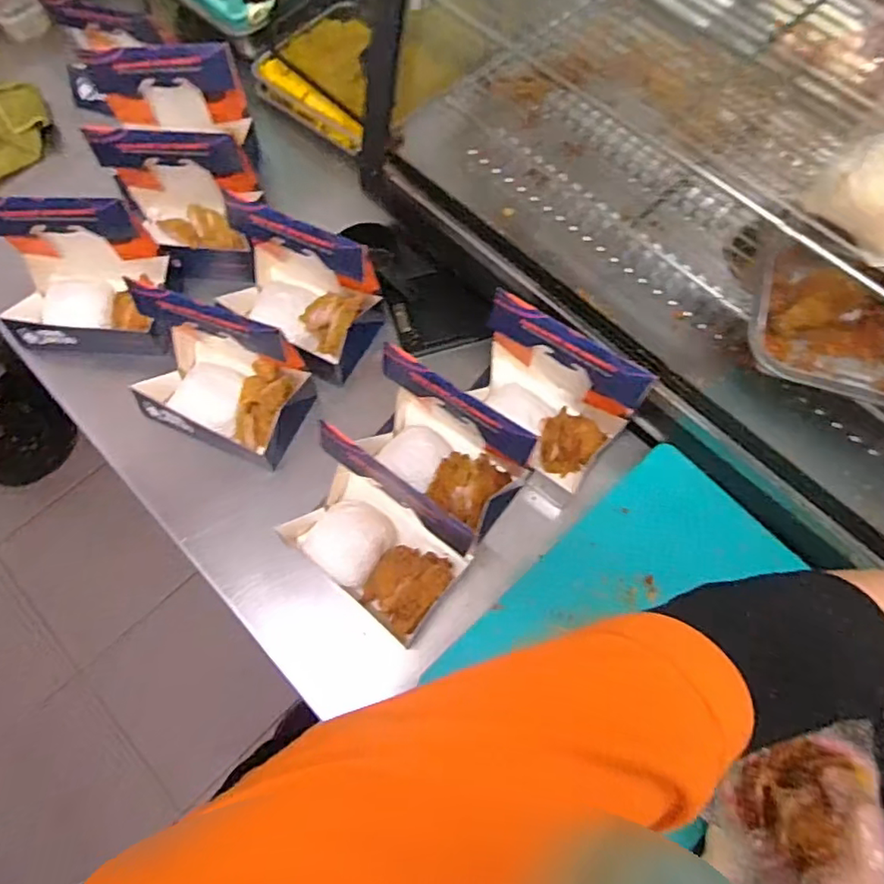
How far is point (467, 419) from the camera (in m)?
0.55
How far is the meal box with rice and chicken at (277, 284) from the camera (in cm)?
68.1
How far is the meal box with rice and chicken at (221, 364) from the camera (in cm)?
63.4
